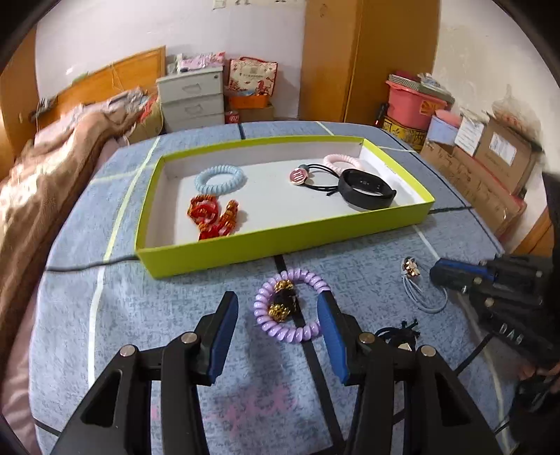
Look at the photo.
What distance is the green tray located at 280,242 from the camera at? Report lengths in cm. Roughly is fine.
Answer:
15
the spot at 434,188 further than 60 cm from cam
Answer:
No.
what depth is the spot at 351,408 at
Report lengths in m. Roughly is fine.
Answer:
0.09
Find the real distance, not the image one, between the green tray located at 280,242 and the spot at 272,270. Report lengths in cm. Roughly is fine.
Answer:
2
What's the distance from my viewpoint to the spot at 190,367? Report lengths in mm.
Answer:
62
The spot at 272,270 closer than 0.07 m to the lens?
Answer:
No.
